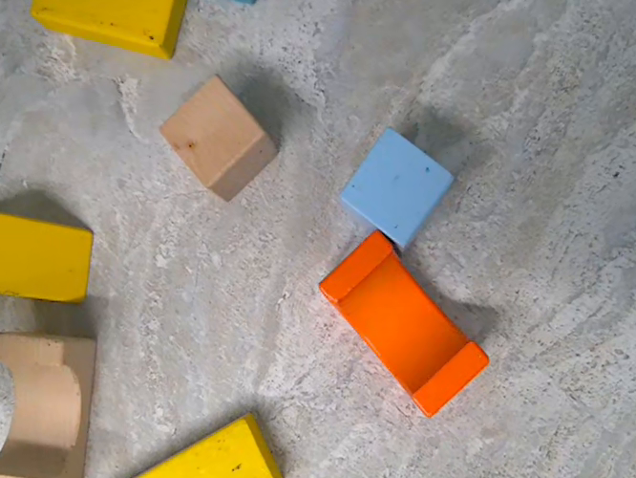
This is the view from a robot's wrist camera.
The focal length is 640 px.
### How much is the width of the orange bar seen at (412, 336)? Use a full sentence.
The true width of the orange bar seen at (412, 336) is 29mm.

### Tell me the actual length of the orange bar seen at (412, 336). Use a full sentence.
At full length, the orange bar seen at (412, 336) measures close to 60mm.

